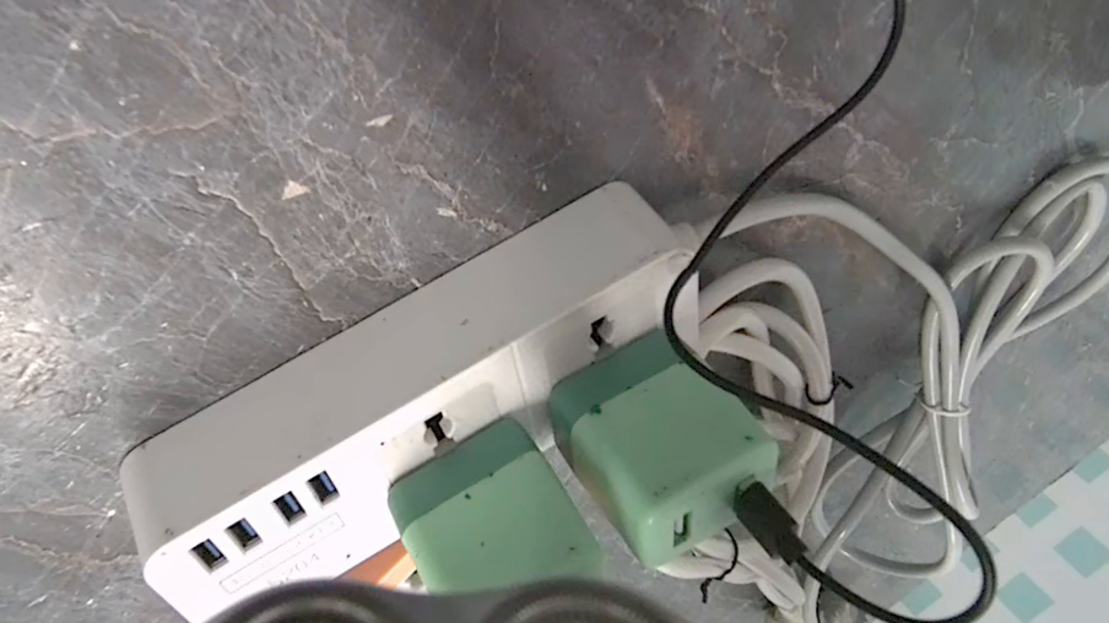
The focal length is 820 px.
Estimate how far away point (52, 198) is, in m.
0.163
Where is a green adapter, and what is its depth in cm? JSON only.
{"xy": [666, 445], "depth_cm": 20.2}
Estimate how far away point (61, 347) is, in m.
0.183
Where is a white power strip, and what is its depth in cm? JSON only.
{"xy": [257, 486], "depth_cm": 19.6}
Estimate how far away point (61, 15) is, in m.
0.145
